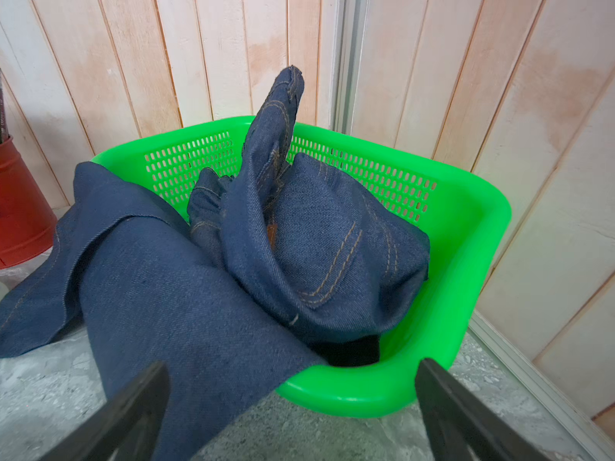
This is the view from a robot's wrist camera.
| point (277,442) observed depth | 16.9 cm. |
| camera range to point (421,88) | 34.0 cm. |
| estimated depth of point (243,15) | 37.3 cm. |
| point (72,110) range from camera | 35.9 cm. |
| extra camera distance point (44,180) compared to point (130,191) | 18.1 cm. |
